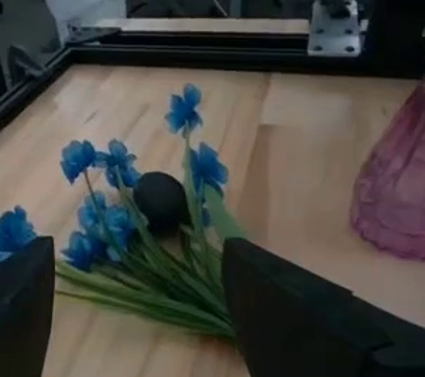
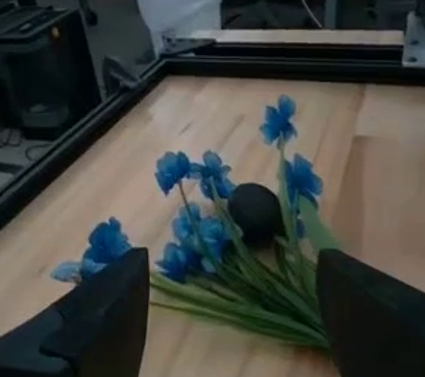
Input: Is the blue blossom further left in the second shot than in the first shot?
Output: no
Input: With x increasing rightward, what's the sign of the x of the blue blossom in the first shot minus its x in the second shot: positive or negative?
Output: negative
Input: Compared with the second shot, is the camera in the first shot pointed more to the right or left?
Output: right
